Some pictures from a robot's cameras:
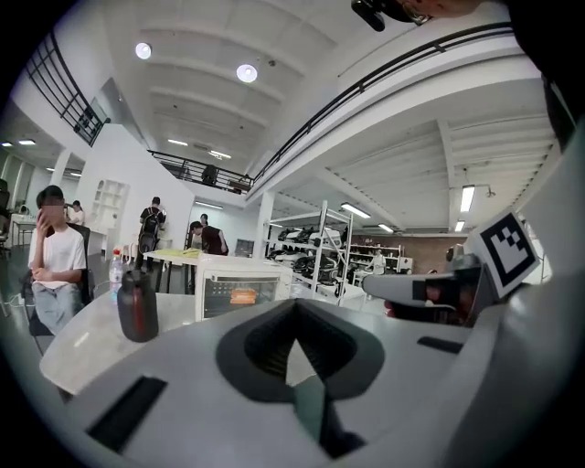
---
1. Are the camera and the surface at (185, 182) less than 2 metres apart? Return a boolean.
False
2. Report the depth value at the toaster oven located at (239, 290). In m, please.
0.53 metres.
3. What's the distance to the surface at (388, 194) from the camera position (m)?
2.76 metres.
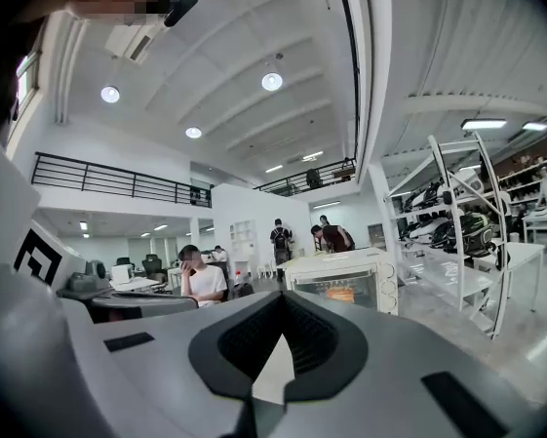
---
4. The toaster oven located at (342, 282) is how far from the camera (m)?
0.50 metres.
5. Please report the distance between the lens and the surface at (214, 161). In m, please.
5.36 metres.
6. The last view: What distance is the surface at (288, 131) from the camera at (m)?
5.14 metres.
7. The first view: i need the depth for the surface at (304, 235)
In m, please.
1.97 metres.
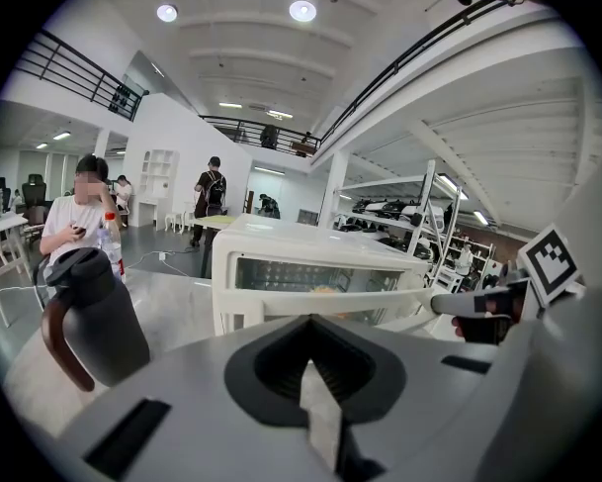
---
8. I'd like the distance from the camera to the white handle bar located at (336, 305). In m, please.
0.14 metres.
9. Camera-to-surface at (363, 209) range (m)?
1.81 metres.
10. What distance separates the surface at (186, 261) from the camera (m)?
1.80 metres.
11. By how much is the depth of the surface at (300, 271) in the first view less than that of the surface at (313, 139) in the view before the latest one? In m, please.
3.37 metres.
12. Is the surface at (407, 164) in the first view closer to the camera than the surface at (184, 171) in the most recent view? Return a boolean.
True
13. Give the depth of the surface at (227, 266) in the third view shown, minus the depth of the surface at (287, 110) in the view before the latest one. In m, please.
-4.00 metres.
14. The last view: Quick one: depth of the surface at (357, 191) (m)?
2.27 metres.
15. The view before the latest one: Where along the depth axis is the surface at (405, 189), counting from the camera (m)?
1.79 metres.
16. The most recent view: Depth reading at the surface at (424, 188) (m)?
0.92 metres.
